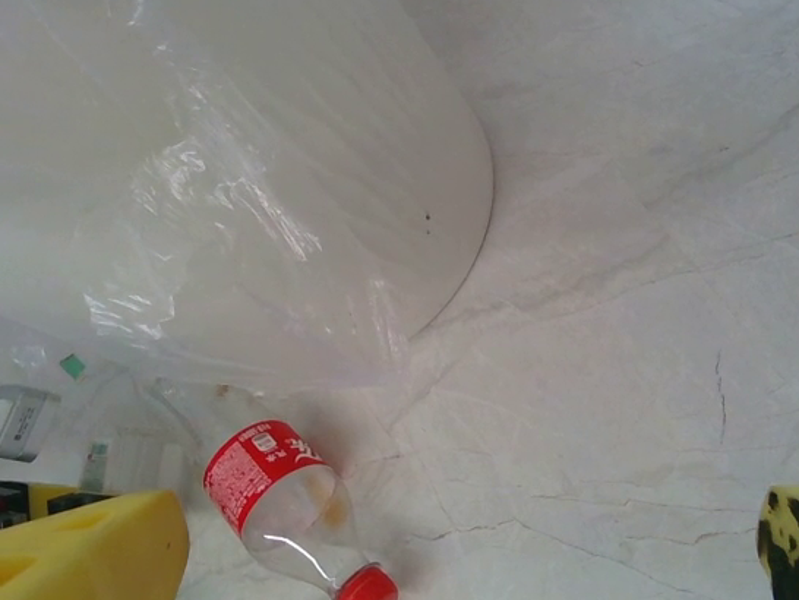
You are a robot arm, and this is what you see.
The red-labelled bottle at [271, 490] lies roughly 258 mm from the fingertips.
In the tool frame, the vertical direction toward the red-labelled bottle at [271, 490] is down.
